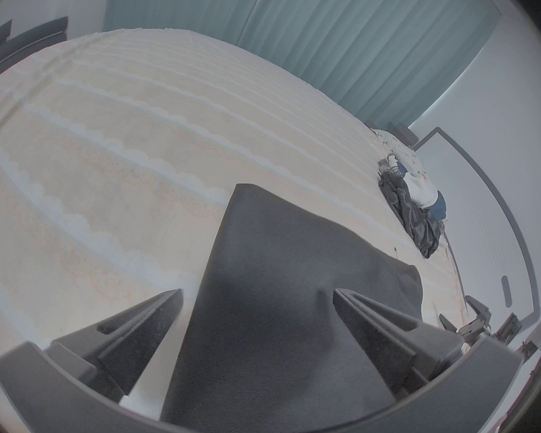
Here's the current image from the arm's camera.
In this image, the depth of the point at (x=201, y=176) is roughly 13.8 centimetres.
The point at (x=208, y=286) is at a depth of 9.2 centimetres.
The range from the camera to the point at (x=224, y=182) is 14.7 centimetres.
